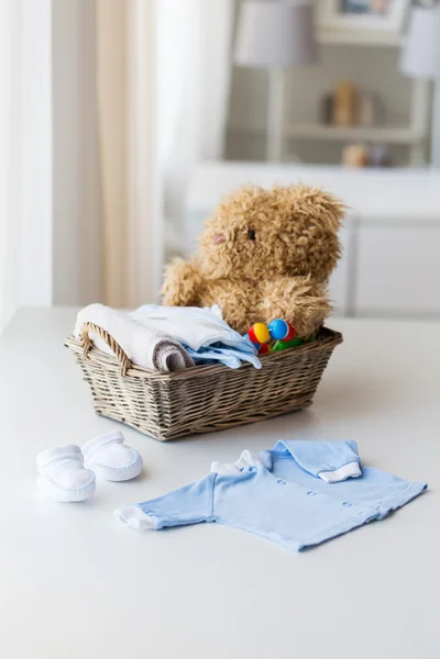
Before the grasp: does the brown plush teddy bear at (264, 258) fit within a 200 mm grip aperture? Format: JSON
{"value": false}
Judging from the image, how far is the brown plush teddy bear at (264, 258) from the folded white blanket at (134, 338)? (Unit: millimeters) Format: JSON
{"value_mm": 244}
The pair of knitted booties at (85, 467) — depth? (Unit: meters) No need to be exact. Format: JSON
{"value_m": 1.85}
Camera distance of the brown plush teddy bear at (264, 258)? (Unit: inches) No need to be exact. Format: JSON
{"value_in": 81}
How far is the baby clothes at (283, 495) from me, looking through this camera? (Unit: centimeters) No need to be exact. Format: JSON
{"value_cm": 179}
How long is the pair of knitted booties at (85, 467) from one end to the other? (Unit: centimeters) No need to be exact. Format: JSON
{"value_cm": 12}
